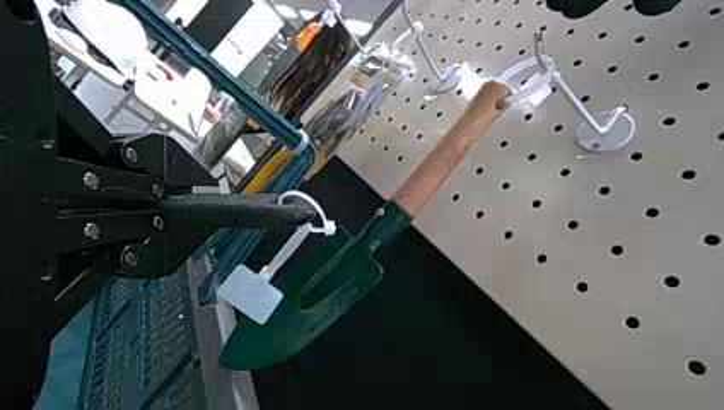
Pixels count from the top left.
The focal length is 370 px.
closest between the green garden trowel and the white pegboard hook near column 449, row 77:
green garden trowel
